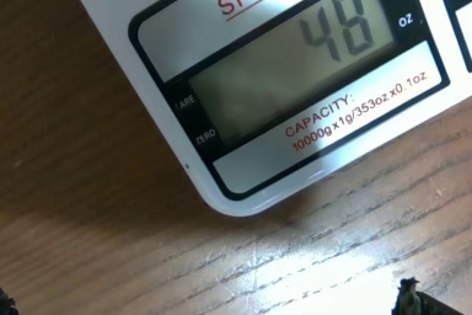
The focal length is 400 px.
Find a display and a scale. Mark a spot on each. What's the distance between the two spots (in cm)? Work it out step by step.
Display: pixel (333, 37), depth ≈ 10.2 cm
Scale: pixel (293, 52), depth ≈ 10.2 cm
Gap in the image plane ≈ 1.1 cm
Depth gap = 10.2 − 10.2 = 0.0 cm
Straight-line distance = √(gap in the image plane² + depth gap²) = √(1.1² + 0.0²) = 1.1 cm
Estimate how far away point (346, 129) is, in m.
0.109
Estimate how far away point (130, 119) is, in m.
0.125
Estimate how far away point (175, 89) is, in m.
0.103
